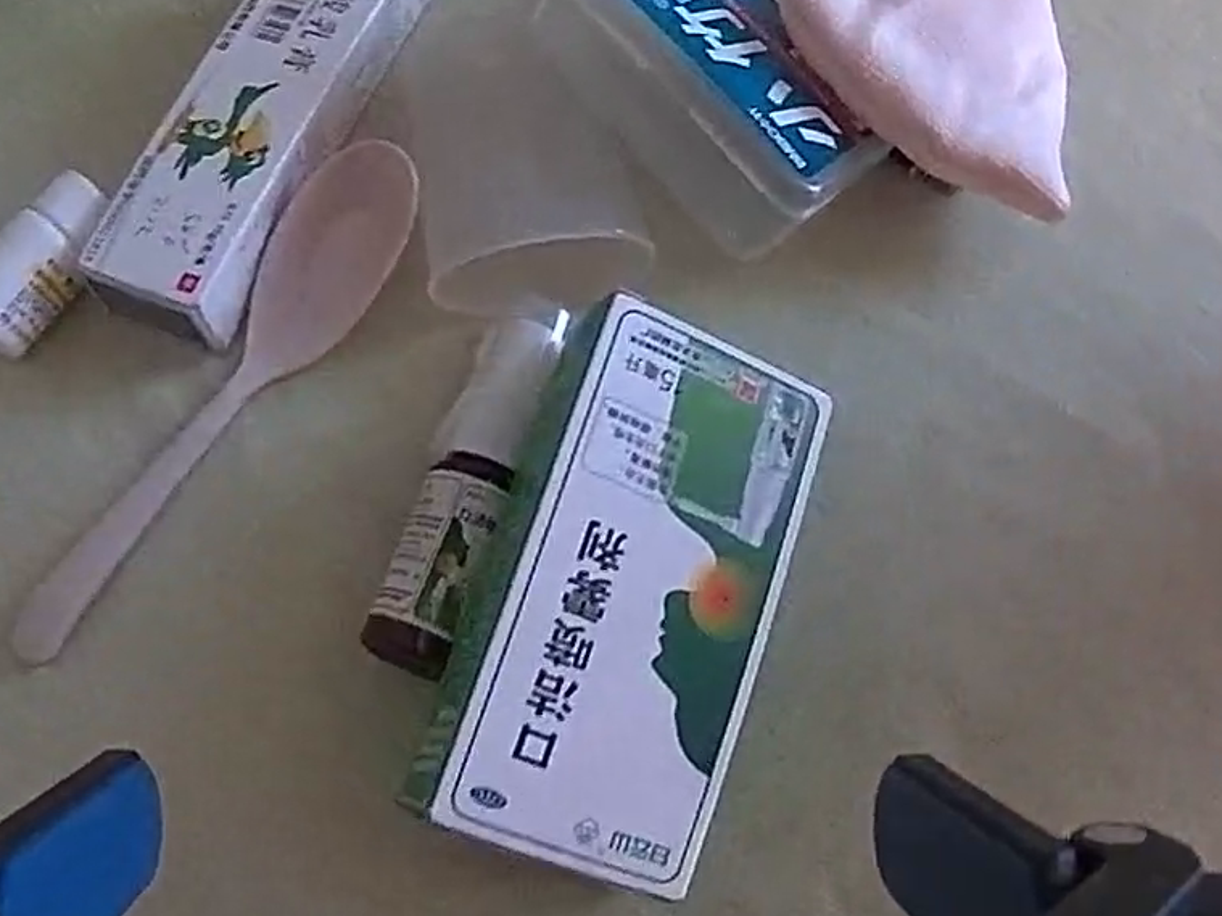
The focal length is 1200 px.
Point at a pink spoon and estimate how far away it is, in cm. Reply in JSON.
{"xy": [263, 354], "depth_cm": 30.0}
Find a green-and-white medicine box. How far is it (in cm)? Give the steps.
Pixel: (627, 586)
Edges: (542, 861), (716, 340)
Span in the image = √((716 − 542)² + (861 − 340)²) = 549 px
True span ≈ 11.3 cm
Depth = focal length × true span ÷ span in the image = 1200 × 11.3 ÷ 549 = 24.7 cm
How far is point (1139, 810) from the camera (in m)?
0.256
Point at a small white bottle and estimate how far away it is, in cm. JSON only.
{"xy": [23, 261], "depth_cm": 29.0}
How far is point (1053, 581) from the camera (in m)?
0.275
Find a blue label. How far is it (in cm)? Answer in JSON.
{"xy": [718, 57], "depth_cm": 27.1}
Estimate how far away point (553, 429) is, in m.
0.248
